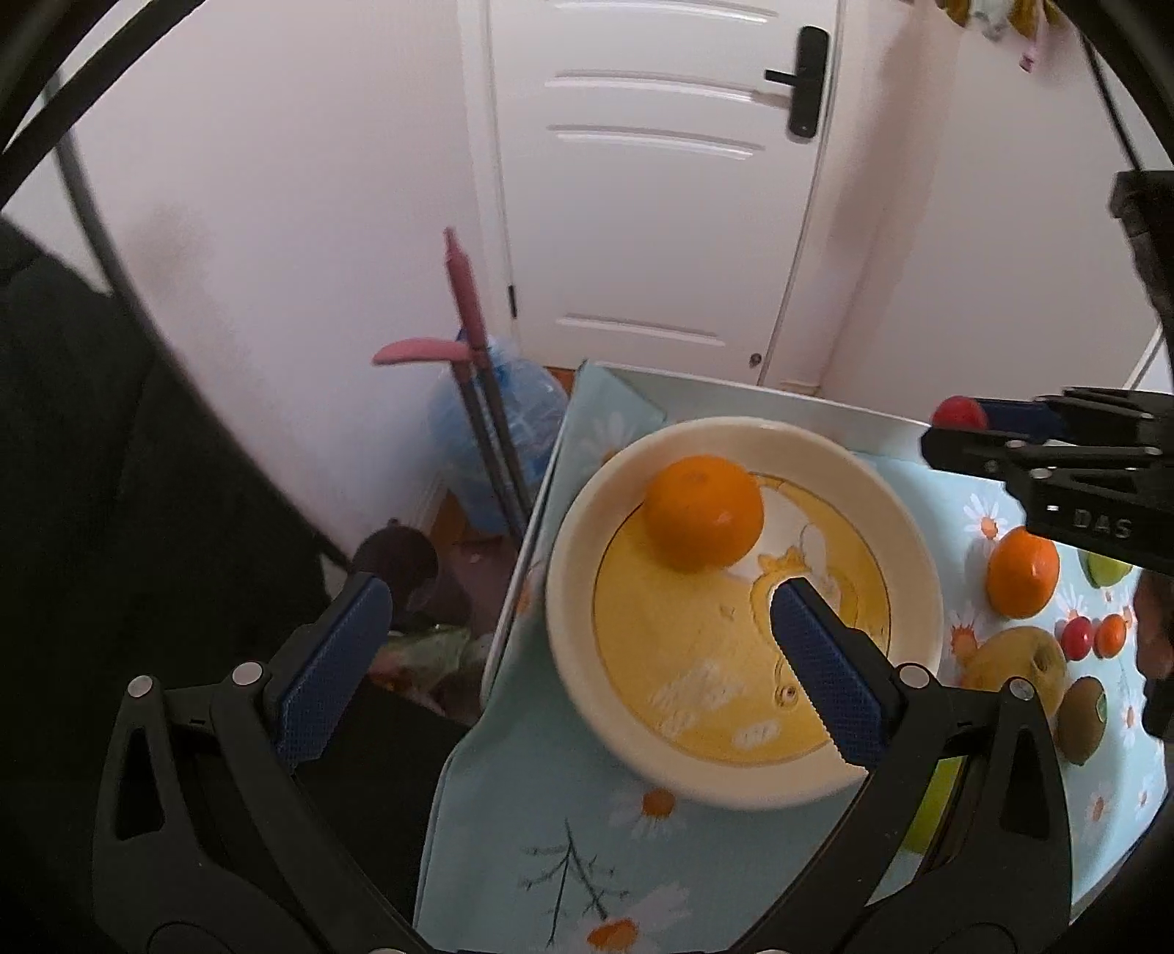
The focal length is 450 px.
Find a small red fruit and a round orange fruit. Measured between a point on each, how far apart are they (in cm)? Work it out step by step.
Small red fruit: pixel (963, 412), depth ≈ 14.0 cm
Round orange fruit: pixel (703, 505), depth ≈ 19.3 cm
Difference across the image ≈ 11.5 cm
Depth difference = 19.3 - 14.0 = 5.3 cm
Total distance = √(difference across the image² + depth difference²) = √(11.5² + 5.3²) = 12.7 cm
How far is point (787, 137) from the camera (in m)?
0.740
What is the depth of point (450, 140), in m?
0.795
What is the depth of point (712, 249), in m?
1.013
